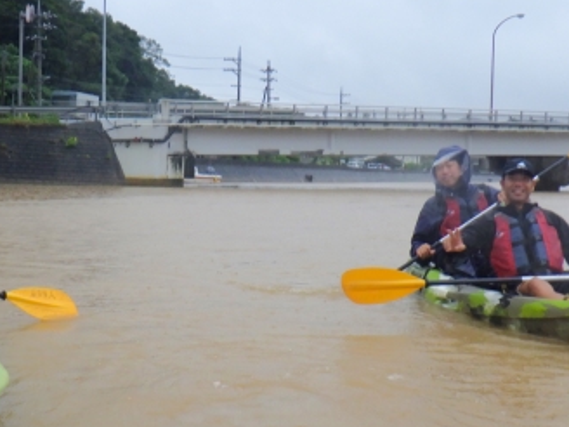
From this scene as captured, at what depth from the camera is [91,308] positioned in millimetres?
7191

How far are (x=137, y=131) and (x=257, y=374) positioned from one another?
104 ft

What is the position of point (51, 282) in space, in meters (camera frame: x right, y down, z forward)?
(-2.22, 0.65, 8.62)

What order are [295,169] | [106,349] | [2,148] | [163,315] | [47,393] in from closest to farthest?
1. [47,393]
2. [106,349]
3. [163,315]
4. [2,148]
5. [295,169]

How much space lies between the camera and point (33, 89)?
54860 millimetres

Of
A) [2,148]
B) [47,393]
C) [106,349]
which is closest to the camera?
[47,393]

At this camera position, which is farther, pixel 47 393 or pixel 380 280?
pixel 380 280

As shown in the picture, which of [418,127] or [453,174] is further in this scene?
[418,127]

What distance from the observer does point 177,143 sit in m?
36.2

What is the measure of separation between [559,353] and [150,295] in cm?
354

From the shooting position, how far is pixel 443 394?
192 inches

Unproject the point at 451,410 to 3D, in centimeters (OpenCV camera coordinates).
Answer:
(82, 97, 458)

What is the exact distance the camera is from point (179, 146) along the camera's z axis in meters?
36.2

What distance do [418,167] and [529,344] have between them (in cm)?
6742

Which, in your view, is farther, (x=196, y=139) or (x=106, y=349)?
(x=196, y=139)

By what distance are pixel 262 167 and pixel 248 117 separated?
1879 centimetres

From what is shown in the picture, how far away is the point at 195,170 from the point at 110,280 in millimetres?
37804

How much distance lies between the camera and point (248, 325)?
22.0 ft

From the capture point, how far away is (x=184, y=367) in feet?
17.3

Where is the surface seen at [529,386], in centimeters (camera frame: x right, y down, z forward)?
(133, 94, 509)

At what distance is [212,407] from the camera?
4466 mm

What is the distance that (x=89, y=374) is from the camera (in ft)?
16.6

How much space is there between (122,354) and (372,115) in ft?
105
